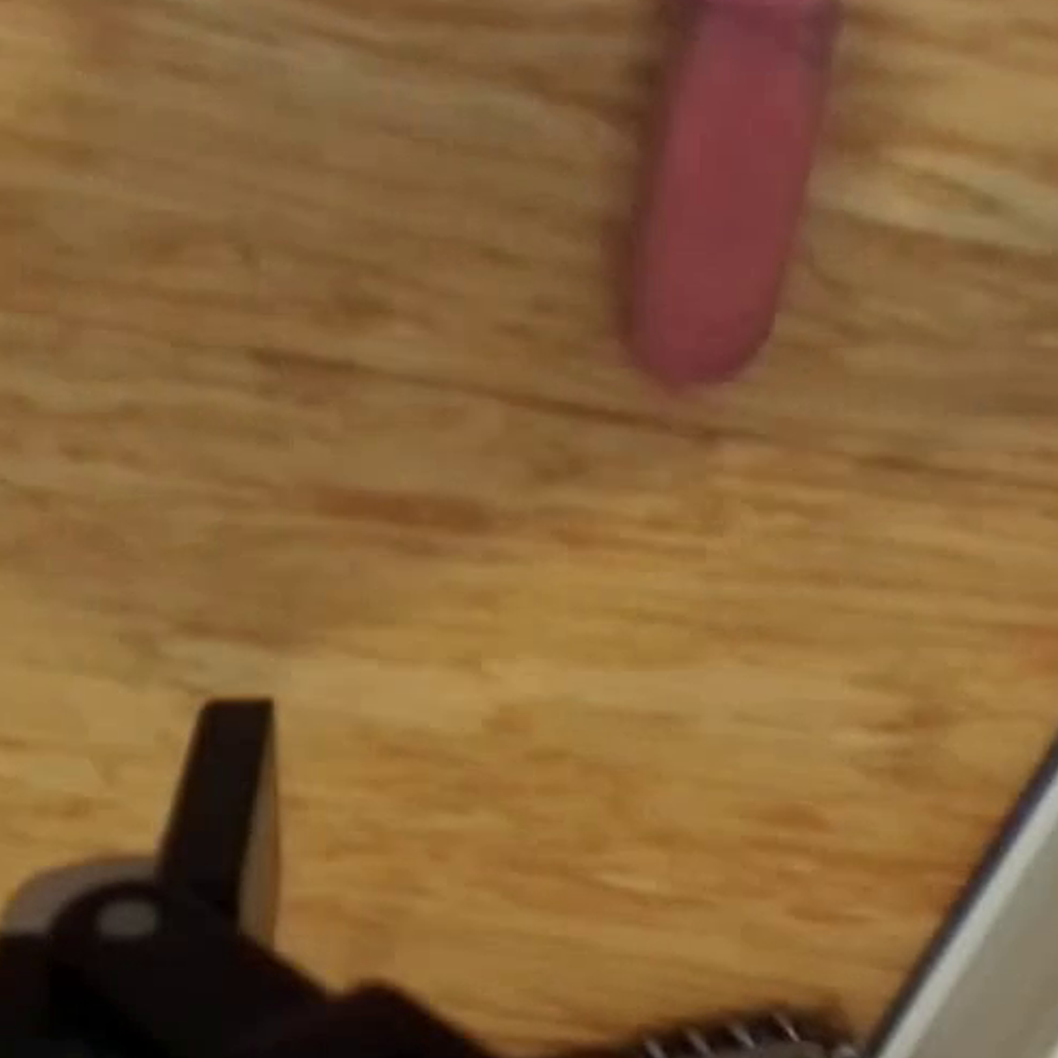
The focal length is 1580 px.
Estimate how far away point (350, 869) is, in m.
0.270
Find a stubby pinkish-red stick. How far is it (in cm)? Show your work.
Pixel: (745, 93)
Edge pixels: (652, 143), (811, 174)
Size in the image = √((811 - 652)² + (174 - 143)²) = 162 px
Real size ≈ 2.1 cm
Depth = focal length × real size / size in the image = 1580 × 2.1 / 162 = 20.5 cm
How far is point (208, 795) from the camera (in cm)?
13.5
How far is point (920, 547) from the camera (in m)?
0.244
